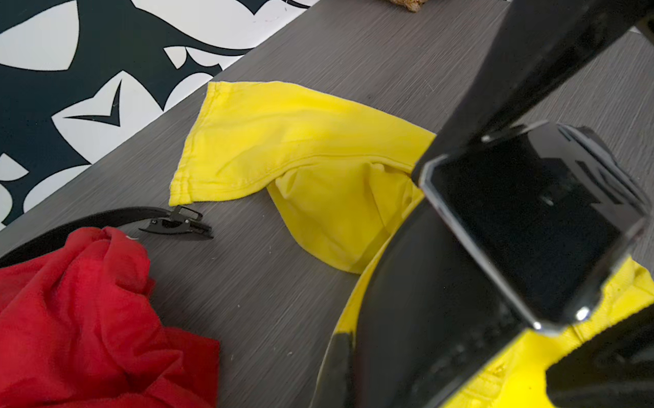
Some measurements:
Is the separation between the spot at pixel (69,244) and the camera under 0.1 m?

No

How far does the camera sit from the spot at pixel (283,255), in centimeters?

37.4 cm

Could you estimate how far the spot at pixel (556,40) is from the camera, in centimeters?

5.8 cm

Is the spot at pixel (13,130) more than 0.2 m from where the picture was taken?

Yes

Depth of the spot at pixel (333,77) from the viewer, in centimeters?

51.6 cm

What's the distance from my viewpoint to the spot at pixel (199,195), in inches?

17.2 in

